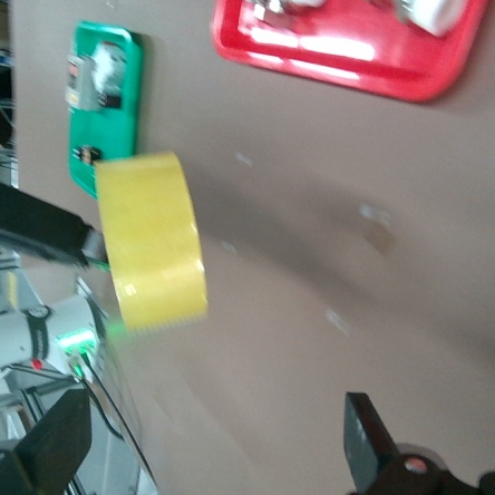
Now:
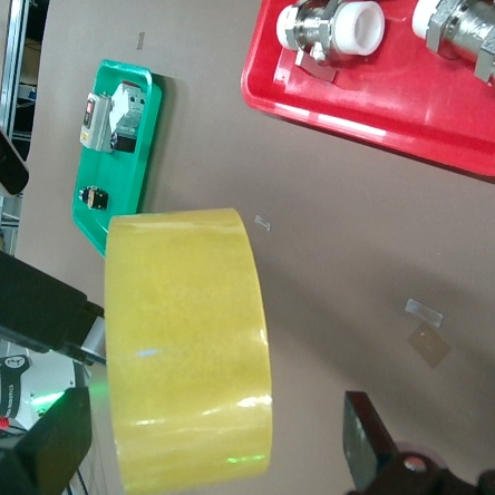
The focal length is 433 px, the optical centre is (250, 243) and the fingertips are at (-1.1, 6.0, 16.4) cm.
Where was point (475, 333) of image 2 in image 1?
[413, 225]
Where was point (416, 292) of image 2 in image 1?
[368, 198]
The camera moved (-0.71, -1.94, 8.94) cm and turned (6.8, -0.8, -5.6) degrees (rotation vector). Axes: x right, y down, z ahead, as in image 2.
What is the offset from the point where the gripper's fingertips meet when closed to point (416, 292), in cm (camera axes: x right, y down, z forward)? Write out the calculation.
In image 1: (368, 198)
Lens distortion: small
With the camera's turn undone = (368, 198) rotated by (-6.8, 0.8, 5.6) degrees = (375, 261)
Shift in x = 375 - 416 = -41 px
Pixels from centre = 375 - 250 = 125 px
Depth = (focal length * move right - pixels from centre * move ahead) / shift = (433 * (-0.71) - 125 * 8.94) / (-41) = (-307.43 - 1117.5) / (-41) = -1424.93 / (-41) = 34.8 cm
Right of the camera = (x - centre x) * depth / focal length = (416 - 250) * 34.8 / 433 = 13.3 cm
Down from the camera = (y - centre y) * depth / focal length = (292 - 243) * 34.8 / 433 = 3.9 cm
Offset = (right, down, depth) - fingertips = (13.3, 3.9, 34.8) - (-1.1, 6.0, 16.4) = (14.4, -2.1, 18.4) cm
Would closing now pinch that exact spot? no
